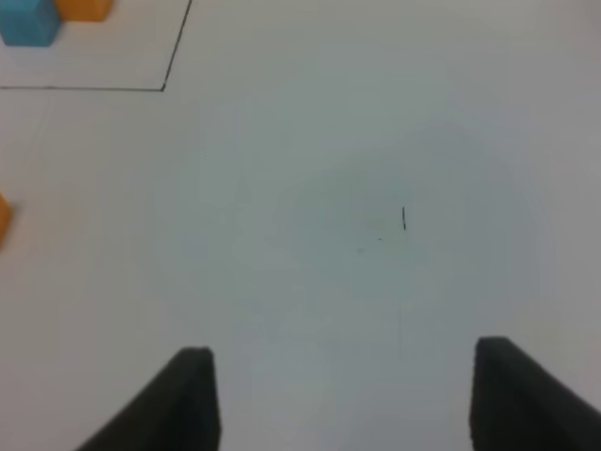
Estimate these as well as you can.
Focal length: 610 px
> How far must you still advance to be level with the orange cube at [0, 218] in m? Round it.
0.30 metres.
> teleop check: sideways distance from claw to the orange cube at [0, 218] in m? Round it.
Left by 0.21 metres.
